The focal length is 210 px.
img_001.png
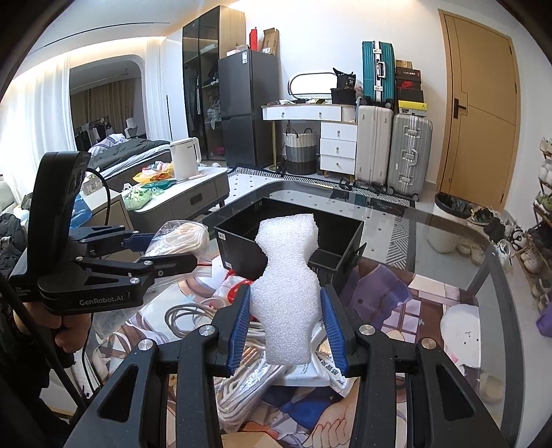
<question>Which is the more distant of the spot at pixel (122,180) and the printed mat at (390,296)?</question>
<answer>the spot at pixel (122,180)</answer>
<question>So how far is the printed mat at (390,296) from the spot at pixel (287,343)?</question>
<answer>roughly 221 mm</answer>
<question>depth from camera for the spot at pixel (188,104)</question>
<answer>roughly 2300 mm</answer>
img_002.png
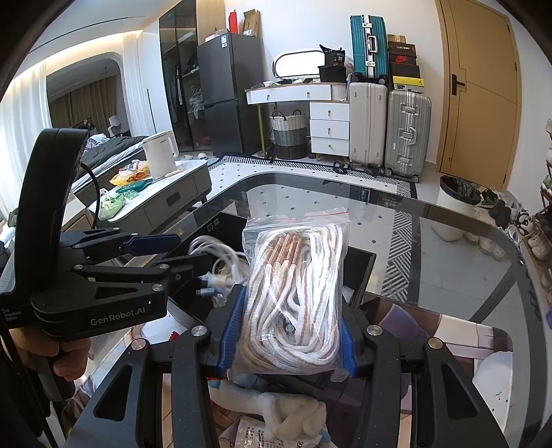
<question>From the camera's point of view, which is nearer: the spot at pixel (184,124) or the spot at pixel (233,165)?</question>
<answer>the spot at pixel (233,165)</answer>
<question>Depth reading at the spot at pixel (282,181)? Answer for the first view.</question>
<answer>roughly 665 mm</answer>
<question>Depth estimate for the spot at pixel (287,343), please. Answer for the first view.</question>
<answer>roughly 96 mm</answer>
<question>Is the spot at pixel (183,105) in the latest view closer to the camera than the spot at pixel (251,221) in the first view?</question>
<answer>nope</answer>
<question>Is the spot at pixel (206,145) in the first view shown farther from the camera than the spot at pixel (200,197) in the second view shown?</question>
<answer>yep</answer>
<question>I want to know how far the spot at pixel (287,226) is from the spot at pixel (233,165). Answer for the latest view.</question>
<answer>roughly 2011 mm</answer>
